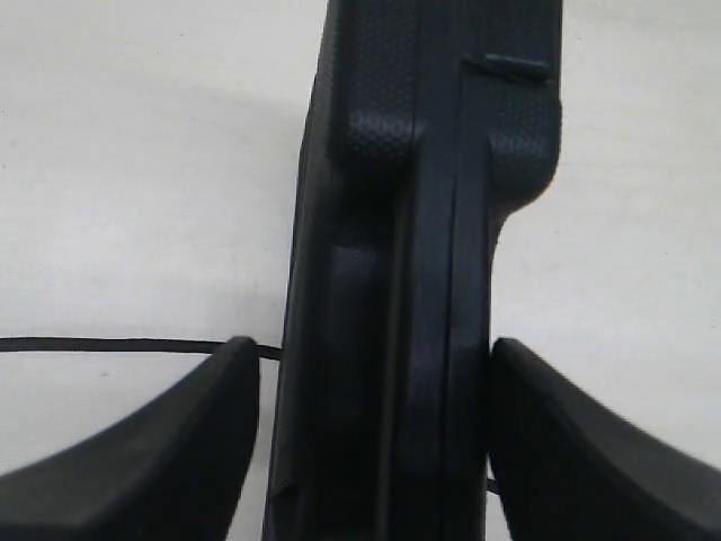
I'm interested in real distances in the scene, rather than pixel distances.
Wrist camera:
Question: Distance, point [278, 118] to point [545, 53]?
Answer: 24.2 centimeters

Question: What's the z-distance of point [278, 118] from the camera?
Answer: 34.5 centimeters

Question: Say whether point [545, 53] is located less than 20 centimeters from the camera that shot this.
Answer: yes

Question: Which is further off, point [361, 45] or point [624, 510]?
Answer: point [361, 45]

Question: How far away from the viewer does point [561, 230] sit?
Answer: 36.0 centimeters

